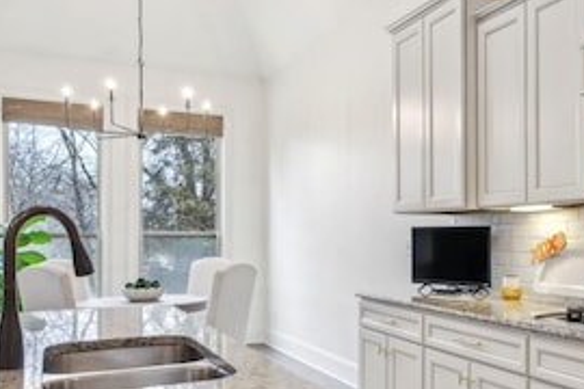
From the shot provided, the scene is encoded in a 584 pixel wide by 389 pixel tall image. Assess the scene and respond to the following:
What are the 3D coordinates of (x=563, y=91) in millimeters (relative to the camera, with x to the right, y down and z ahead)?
(1126, -427, 2725)

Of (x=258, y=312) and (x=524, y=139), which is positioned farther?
(x=258, y=312)

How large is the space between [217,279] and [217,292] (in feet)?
0.31

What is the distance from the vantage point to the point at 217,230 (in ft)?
24.5

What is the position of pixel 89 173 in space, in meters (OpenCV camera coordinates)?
(-1.89, -0.18, 7.04)

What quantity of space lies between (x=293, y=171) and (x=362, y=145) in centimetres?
155

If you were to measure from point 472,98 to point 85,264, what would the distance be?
222cm

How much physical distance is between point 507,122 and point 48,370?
2194 mm

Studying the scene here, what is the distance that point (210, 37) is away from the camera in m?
7.09

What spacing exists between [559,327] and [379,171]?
2.88 meters

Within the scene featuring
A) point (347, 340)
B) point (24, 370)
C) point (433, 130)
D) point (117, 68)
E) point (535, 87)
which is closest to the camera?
point (24, 370)

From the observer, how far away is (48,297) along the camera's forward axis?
4670mm

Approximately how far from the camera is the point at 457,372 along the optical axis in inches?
113

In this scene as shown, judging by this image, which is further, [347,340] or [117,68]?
[117,68]

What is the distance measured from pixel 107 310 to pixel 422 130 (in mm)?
1844

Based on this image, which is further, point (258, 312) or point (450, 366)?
point (258, 312)

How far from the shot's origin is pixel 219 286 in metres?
4.67

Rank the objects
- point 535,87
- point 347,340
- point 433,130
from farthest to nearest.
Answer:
point 347,340, point 433,130, point 535,87

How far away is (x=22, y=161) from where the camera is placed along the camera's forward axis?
686cm

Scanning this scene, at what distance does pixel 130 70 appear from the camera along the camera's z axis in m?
7.20

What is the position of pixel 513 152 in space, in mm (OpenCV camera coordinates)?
(1023, -194, 3047)

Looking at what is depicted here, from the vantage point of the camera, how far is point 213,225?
24.5 ft

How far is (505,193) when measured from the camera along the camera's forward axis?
3.09 m
